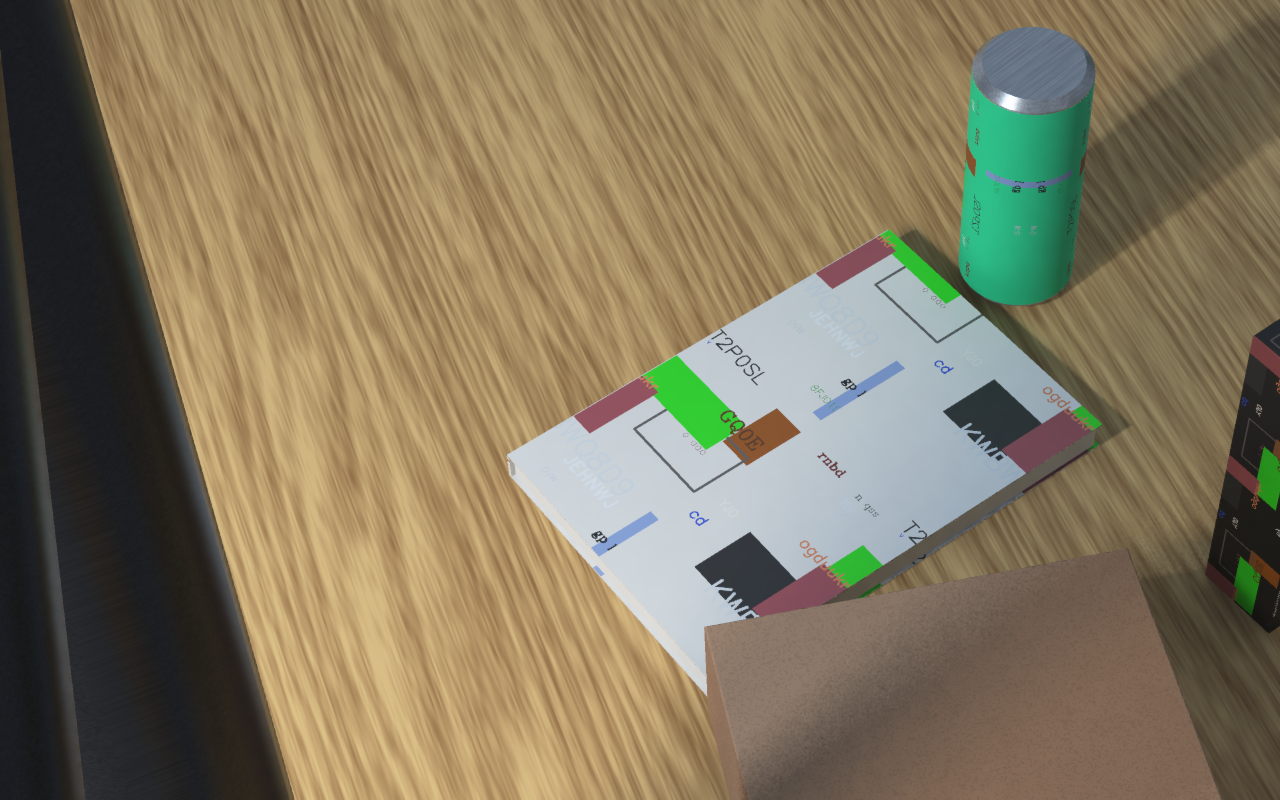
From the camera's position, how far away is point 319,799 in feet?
3.686

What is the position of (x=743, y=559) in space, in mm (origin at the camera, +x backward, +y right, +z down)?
(-1170, 44, 68)

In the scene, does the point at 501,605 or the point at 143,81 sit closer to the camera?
the point at 501,605

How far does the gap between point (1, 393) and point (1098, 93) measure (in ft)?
3.044

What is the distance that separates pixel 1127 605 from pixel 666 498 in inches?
8.37

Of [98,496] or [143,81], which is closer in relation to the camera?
[98,496]

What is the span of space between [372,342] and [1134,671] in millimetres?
401

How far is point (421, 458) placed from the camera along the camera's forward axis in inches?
48.51

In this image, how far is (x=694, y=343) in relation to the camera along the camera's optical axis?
1267 mm

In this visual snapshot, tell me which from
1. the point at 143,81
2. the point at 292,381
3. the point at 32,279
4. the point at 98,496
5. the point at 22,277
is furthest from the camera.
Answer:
the point at 143,81

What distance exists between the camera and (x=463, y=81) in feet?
4.534

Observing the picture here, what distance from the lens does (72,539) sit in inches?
26.48

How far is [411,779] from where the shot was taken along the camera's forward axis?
1.128 m

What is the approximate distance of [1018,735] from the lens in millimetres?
1054

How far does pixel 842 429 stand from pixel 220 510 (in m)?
0.278

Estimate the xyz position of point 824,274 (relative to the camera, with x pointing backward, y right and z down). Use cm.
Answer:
(-126.9, 8.5, -5.8)

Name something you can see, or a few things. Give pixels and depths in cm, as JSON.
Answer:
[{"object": "book", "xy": [803, 450], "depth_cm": 120.5}]

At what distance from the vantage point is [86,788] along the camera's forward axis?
73.0 cm
